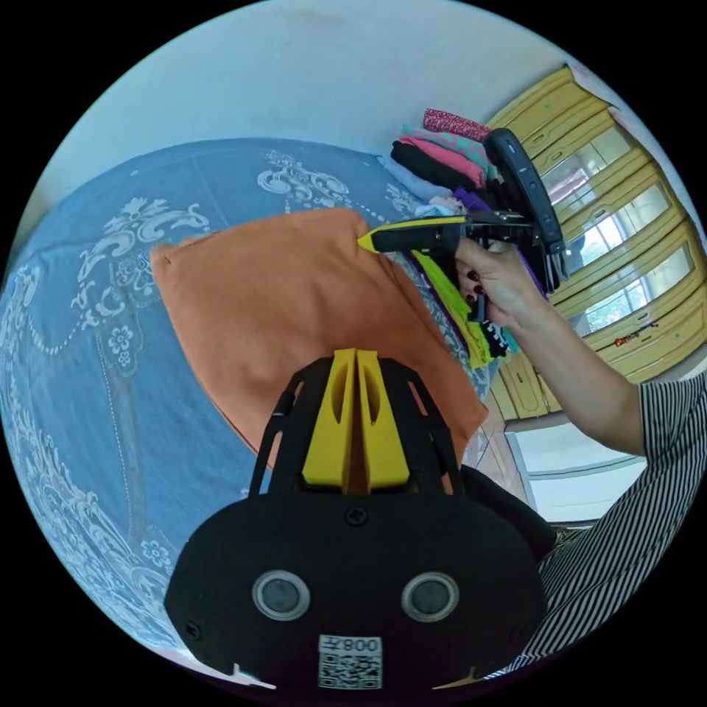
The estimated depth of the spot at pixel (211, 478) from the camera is 186 millimetres.
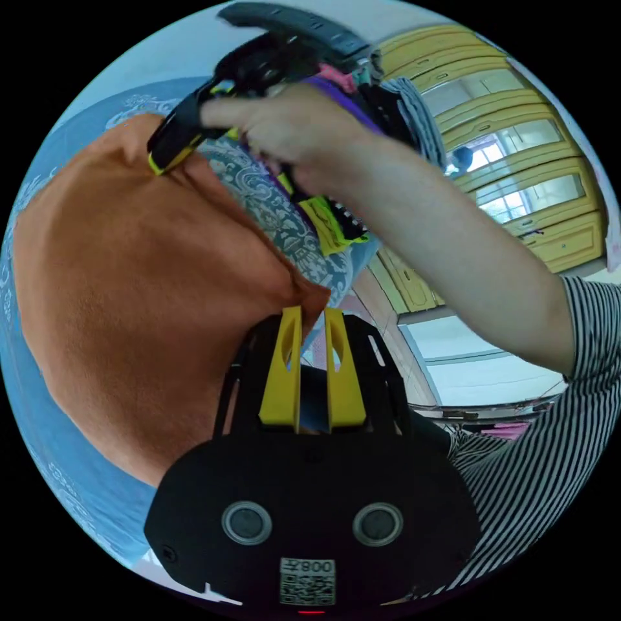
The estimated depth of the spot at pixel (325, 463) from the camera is 45 millimetres.
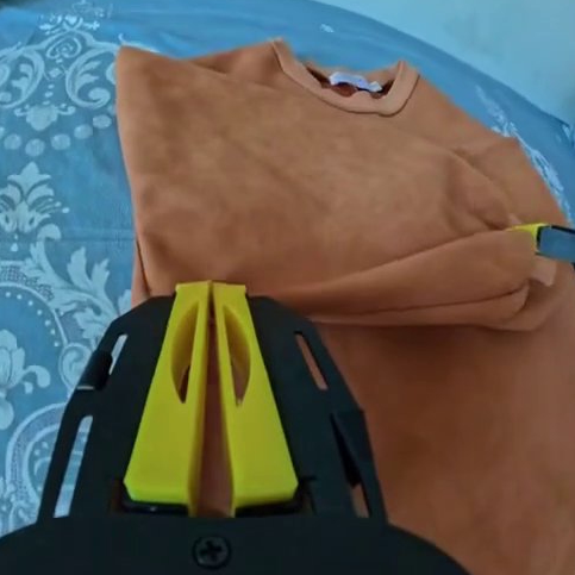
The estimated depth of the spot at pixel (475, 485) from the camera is 267 millimetres.
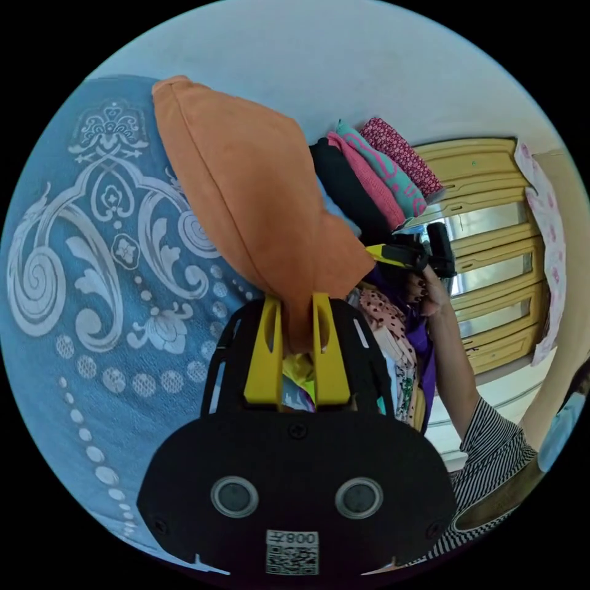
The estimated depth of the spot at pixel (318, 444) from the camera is 43 millimetres.
